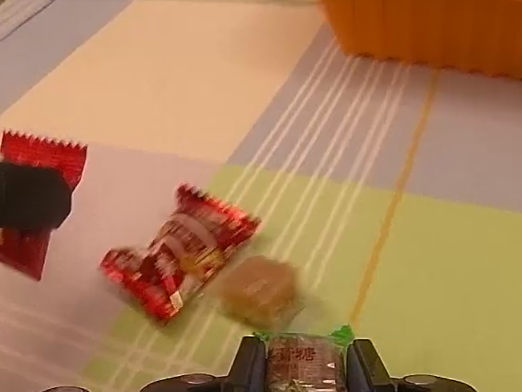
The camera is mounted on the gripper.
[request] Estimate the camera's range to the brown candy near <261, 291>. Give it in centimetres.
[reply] 19.3 cm
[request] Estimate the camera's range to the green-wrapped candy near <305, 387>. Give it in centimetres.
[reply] 12.3 cm
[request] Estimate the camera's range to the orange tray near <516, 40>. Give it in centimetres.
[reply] 28.3 cm
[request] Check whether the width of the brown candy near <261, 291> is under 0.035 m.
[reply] yes
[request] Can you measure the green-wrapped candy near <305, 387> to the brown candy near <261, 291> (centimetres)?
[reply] 7.2 cm
